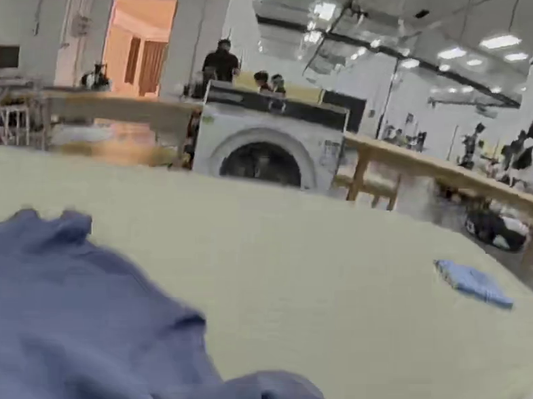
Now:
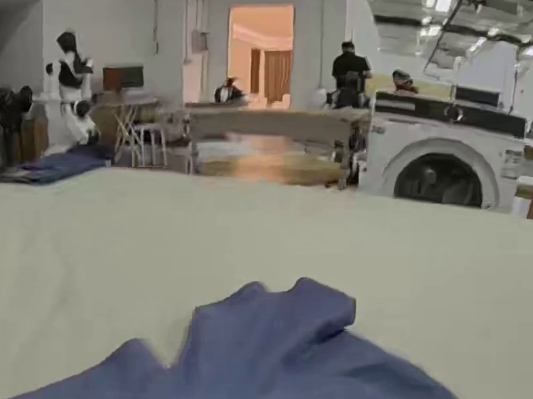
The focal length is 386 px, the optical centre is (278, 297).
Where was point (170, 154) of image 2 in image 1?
[33, 137]
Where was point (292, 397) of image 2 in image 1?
[28, 270]
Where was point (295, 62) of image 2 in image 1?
[169, 54]
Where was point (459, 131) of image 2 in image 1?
[282, 122]
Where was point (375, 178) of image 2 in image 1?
[202, 162]
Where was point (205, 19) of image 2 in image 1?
[89, 4]
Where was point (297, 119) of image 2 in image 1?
[143, 106]
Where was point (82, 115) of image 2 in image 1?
out of view
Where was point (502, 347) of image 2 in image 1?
[212, 260]
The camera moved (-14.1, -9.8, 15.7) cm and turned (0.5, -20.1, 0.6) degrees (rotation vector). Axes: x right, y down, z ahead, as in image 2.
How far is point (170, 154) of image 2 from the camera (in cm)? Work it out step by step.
Match in image 1: (33, 137)
Lens distortion: too large to triangulate
Estimated depth ~ 444.5 cm
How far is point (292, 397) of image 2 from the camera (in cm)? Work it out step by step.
Match in image 1: (28, 270)
Lens distortion: too large to triangulate
Estimated depth ~ 27.8 cm
